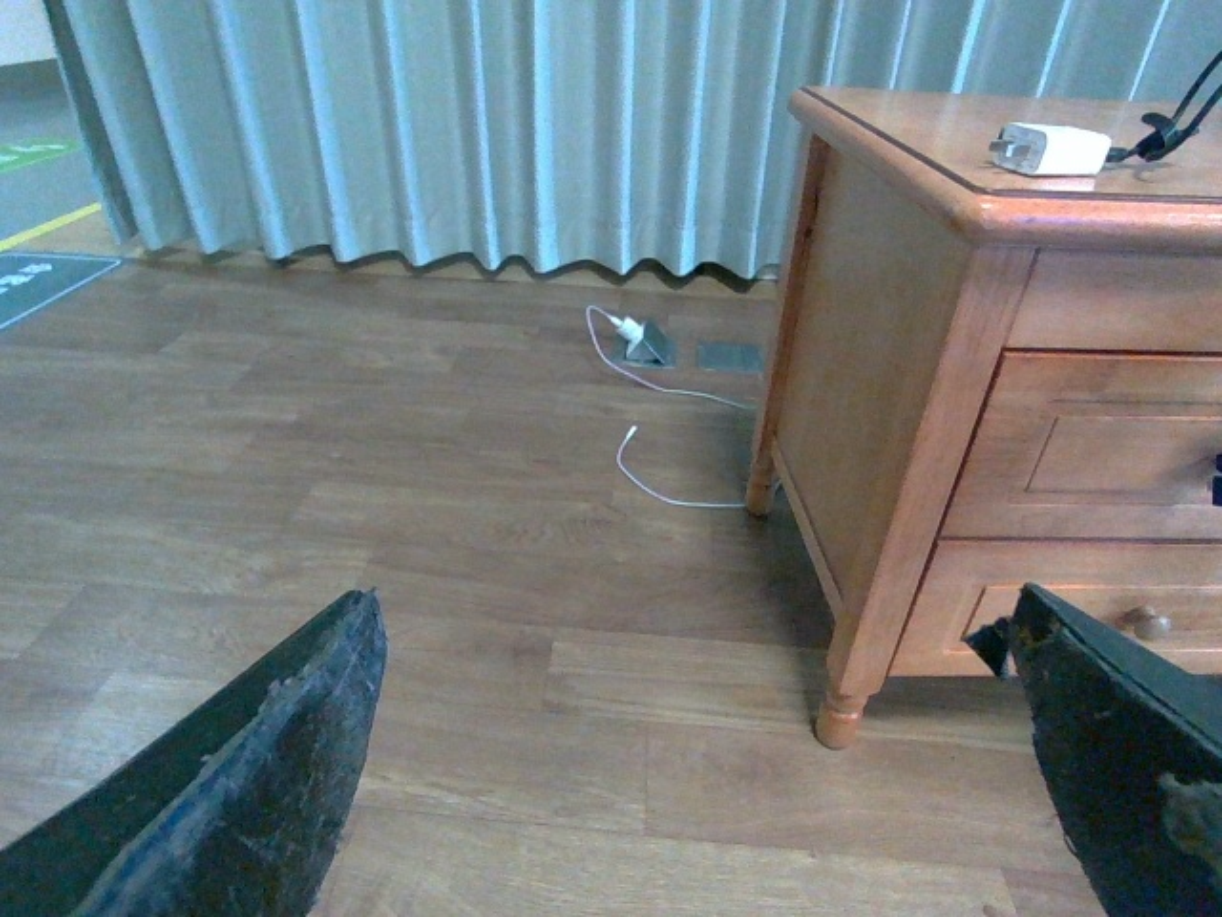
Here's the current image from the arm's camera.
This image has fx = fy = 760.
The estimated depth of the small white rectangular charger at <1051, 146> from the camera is 42.2 centimetres.
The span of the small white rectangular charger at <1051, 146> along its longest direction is 6.4 centimetres.
